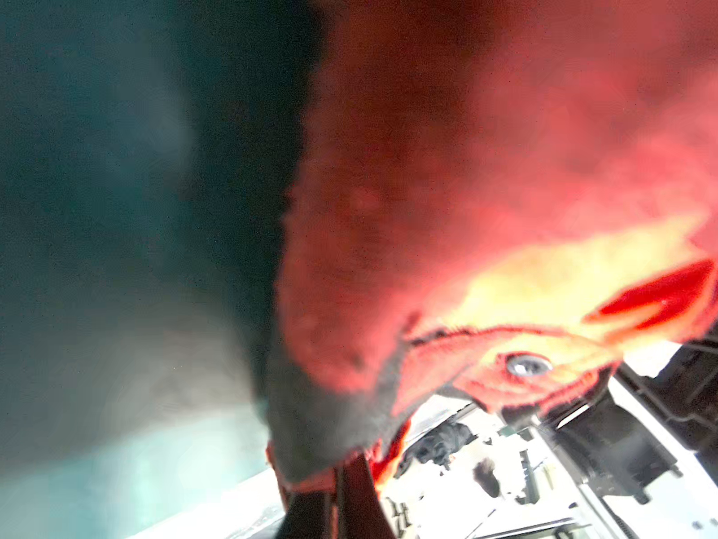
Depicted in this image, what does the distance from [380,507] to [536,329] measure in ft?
0.187

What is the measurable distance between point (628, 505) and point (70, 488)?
1.568 feet

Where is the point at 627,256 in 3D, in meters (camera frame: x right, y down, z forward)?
(0.049, -0.002, 0.060)

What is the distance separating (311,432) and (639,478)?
44.6 centimetres

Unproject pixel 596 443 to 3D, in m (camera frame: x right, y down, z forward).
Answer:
(0.268, 0.185, 0.373)

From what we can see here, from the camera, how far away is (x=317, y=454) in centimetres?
7.5

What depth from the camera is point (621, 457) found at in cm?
36.2

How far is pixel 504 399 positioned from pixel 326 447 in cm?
7.8

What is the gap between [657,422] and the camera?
188 mm

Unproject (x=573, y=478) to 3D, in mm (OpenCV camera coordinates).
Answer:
(238, 219, 366)

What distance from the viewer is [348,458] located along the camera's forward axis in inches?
2.93

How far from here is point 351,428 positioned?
7.1 centimetres

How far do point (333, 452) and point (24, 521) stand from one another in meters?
0.077

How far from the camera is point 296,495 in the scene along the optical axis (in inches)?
2.54

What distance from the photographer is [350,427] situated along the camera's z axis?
0.230 ft

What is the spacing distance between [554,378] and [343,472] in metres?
0.083

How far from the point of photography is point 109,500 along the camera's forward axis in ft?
0.276

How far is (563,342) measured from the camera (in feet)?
0.309
